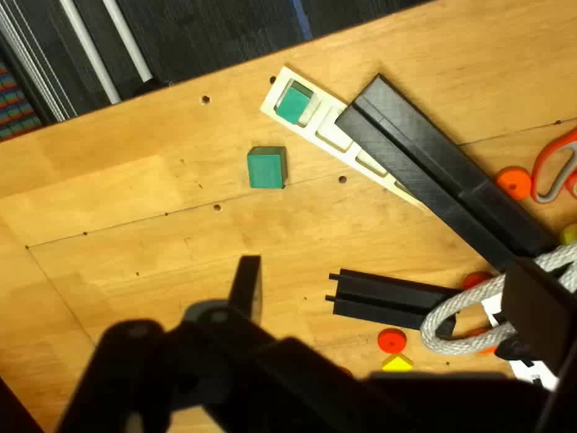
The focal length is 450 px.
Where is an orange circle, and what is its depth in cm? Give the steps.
Location: (512, 178)
Edge pixels: (504, 169), (529, 194)
Size in the image = sqrt((529 - 504)^2 + (194 - 169)^2) = 35 px
True size: about 3.8 cm
Distance from the camera = focal length * true size / size in the image = 450 * 3.8 / 35 = 48.9 cm
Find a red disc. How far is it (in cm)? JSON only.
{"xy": [392, 339], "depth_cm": 59.7}
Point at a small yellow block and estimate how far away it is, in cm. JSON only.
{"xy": [397, 362], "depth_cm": 61.6}
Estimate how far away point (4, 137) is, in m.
1.33
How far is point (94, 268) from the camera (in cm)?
64.9
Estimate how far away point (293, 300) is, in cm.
60.6
